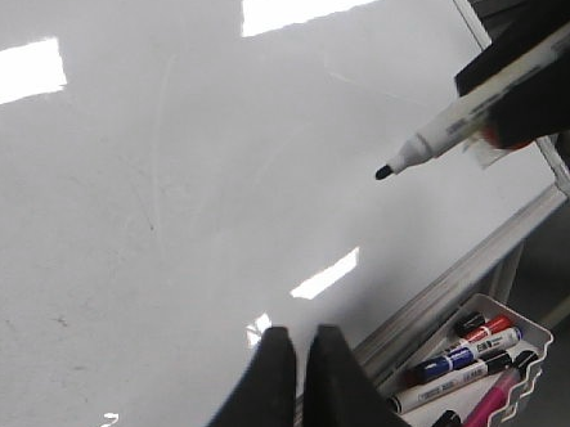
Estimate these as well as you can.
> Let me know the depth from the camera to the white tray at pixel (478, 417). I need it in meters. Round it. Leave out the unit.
0.54
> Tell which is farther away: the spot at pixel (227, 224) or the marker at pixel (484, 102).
spot at pixel (227, 224)
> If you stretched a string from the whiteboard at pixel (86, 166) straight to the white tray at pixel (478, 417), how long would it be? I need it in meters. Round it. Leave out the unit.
0.41
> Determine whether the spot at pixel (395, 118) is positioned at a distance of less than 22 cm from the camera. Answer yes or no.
no
